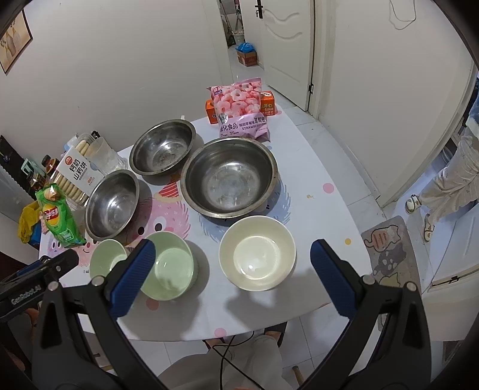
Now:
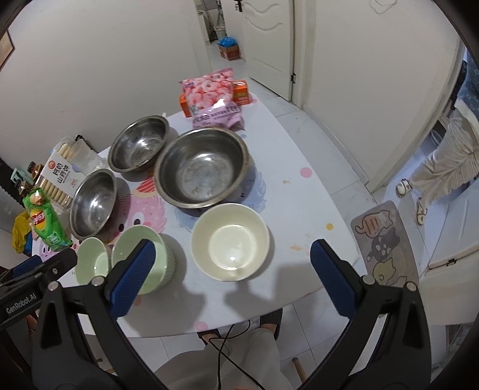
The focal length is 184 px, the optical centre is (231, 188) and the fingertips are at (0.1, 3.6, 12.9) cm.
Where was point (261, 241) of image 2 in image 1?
[286, 253]
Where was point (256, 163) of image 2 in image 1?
[281, 176]
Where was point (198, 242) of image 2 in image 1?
[225, 251]
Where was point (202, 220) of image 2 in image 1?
[231, 230]
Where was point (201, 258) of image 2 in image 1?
[227, 267]
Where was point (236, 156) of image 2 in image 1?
[263, 168]
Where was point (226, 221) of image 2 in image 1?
[253, 233]
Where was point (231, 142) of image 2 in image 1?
[259, 153]
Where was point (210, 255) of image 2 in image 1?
[235, 264]
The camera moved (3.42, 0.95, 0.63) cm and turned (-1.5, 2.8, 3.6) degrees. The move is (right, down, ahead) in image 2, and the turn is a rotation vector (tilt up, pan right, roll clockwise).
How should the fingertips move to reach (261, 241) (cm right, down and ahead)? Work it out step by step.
Match in image 1: (286, 253)
Lens distortion: too large to triangulate
Depth: about 26.7 cm
Right of the camera: about 4.5 cm
Down from the camera: about 8.0 cm
Offset = (right, down, depth) - fingertips = (4.5, 8.0, 26.7) - (0.1, 3.6, 12.9) = (4.4, 4.4, 13.8) cm
Would the fingertips close on that exact spot? no
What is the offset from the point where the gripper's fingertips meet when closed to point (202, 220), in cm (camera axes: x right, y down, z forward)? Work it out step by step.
Match in image 1: (231, 230)
Lens distortion: small
Without the rotation = (231, 230) rotated by (1.5, -2.8, -3.6) degrees = (225, 225)
Parallax in x = 225 - 202 = 23 px
Pixels from centre = 225 - 231 = -6 px
Depth = (focal length * move right - pixels from centre * move ahead) / parallax = (184 * 3.42 - (-6) * 0.63) / 23 = (629.28 - (-3.78)) / 23 = 633.06 / 23 = 27.5 cm
Right of the camera = (x - centre x) * depth / focal length = (202 - 231) * 27.5 / 184 = -4.3 cm
Down from the camera = (y - centre y) * depth / focal length = (220 - 188) * 27.5 / 184 = 4.8 cm
Offset = (right, down, depth) - fingertips = (-4.3, 4.8, 27.5) - (0.1, 3.6, 12.9) = (-4.4, 1.2, 14.6) cm
Would the fingertips close on that exact spot? no
